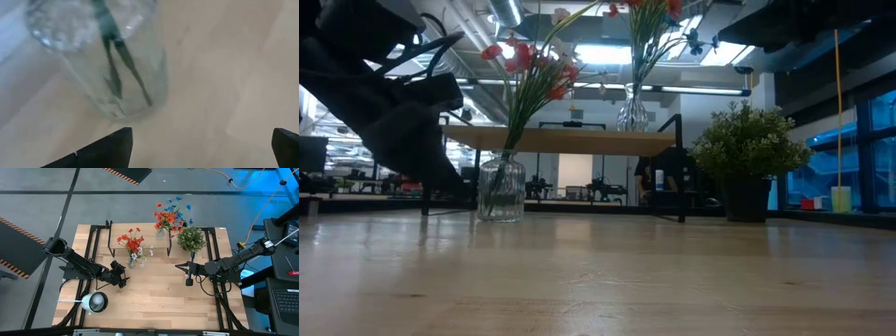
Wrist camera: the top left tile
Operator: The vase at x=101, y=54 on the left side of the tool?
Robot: Yes.
